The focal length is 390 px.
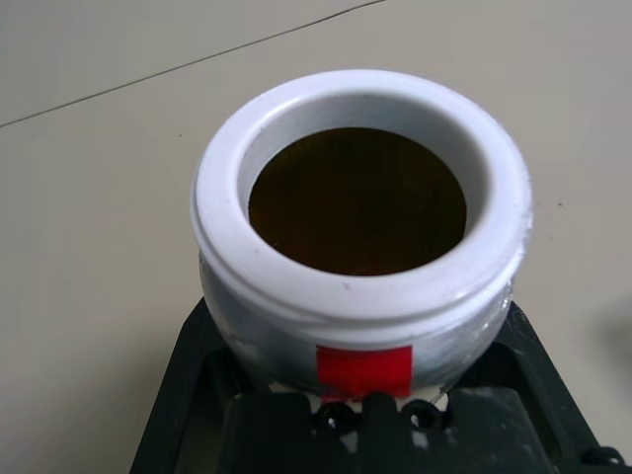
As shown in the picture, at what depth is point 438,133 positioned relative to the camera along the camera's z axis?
79mm

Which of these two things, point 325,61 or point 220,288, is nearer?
point 220,288

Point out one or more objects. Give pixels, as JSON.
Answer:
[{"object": "bottle", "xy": [360, 268]}]

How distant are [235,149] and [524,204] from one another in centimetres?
5.2

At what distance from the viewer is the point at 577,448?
0.06m

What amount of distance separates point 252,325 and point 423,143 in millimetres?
51

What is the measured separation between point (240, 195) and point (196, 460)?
0.157 feet

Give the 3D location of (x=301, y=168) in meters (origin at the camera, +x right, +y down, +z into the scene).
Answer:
(-0.003, -0.016, 0.088)

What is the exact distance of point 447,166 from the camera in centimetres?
8.1

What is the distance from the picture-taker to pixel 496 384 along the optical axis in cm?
7.9

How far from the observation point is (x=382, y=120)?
8.3cm

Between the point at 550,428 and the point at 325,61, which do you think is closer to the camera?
the point at 550,428

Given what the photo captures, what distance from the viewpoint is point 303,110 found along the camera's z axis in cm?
8.0

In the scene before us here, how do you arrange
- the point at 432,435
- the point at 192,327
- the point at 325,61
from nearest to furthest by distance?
the point at 432,435
the point at 192,327
the point at 325,61

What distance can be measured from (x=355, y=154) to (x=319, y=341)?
4.5 cm

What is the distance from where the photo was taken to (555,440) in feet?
0.20

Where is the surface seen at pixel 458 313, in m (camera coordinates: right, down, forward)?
(0.022, 0.012, 0.060)

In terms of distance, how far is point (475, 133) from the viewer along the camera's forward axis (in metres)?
0.07
